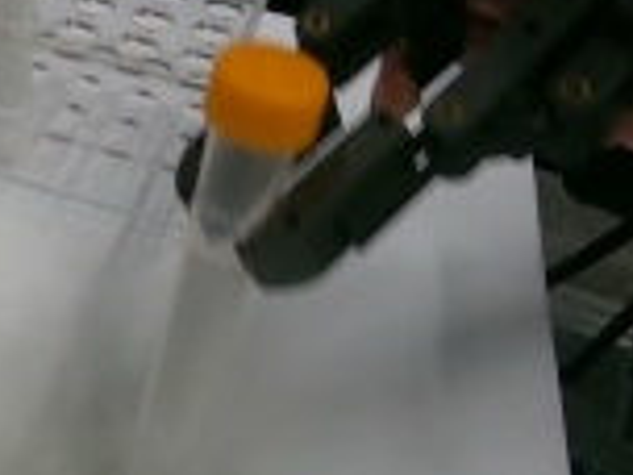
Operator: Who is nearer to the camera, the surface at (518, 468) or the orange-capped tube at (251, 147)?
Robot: orange-capped tube at (251, 147)
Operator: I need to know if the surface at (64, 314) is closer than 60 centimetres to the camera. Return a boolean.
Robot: True
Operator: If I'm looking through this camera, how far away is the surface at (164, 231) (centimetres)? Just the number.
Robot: 36.1
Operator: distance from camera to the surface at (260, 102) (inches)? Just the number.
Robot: 6.2
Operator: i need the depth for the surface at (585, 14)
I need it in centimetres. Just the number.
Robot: 18.8
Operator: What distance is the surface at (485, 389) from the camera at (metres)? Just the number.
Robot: 0.342
